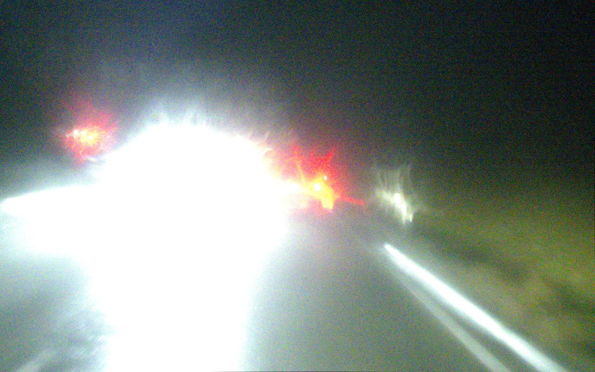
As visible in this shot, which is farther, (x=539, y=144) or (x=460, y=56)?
(x=460, y=56)

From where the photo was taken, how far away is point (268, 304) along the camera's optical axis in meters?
11.5

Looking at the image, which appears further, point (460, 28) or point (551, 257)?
point (460, 28)

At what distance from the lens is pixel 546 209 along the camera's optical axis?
17.9 m

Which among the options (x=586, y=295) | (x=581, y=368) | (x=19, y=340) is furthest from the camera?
(x=586, y=295)

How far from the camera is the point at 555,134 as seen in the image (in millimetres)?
22820

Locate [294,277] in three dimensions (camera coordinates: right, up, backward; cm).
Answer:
(-2, -130, -1467)

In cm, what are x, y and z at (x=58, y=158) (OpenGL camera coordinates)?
(-995, 98, -4445)

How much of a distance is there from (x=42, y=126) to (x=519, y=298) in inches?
1402

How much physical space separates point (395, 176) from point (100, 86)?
931 inches

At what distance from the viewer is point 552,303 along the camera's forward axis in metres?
10.1

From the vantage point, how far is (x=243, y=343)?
361 inches

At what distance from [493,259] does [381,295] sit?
130 inches

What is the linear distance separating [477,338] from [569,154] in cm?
1160

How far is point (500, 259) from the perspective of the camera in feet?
50.2

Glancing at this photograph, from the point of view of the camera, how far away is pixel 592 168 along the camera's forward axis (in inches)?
703

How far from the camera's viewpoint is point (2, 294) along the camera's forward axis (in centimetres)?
1248

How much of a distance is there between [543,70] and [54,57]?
814 inches

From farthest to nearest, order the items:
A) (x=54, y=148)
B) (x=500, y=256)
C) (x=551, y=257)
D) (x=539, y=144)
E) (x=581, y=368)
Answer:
1. (x=54, y=148)
2. (x=539, y=144)
3. (x=500, y=256)
4. (x=551, y=257)
5. (x=581, y=368)

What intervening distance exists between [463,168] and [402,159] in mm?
9551

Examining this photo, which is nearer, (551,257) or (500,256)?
(551,257)

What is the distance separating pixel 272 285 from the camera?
13951 mm

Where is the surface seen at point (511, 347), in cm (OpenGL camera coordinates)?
(184, -140, -906)
